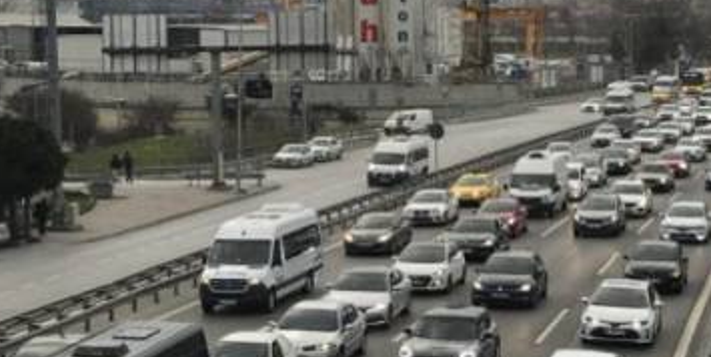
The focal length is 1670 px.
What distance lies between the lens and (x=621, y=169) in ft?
225

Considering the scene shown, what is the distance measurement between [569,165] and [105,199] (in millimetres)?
18328

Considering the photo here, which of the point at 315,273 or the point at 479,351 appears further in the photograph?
the point at 315,273

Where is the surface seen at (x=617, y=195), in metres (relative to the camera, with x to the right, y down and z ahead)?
(8.04, 0.52, 51.25)

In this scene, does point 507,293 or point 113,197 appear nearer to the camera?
point 507,293

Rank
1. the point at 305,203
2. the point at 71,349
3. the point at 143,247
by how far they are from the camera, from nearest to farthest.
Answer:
the point at 71,349, the point at 143,247, the point at 305,203

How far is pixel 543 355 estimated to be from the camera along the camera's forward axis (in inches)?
1178

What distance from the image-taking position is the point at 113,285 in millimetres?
35855

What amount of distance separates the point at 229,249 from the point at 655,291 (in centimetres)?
908

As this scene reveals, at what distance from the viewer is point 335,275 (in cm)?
4146

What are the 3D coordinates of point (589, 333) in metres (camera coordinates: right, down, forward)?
(4.26, 2.83, 30.38)

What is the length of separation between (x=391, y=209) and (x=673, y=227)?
12559 millimetres

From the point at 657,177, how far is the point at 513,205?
14036 millimetres

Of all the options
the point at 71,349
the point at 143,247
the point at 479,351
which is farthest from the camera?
the point at 143,247

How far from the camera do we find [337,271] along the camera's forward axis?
42276 millimetres

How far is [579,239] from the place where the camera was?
47.8 m

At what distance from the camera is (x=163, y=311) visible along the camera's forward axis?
36025 millimetres

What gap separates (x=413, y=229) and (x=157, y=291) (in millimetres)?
15025

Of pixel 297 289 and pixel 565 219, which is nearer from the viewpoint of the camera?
pixel 297 289

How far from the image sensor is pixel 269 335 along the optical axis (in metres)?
26.4

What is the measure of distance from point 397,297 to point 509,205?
15951 millimetres

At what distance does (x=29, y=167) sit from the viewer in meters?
51.1

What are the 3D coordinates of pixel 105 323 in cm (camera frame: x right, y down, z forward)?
(-518, 300, 3431)
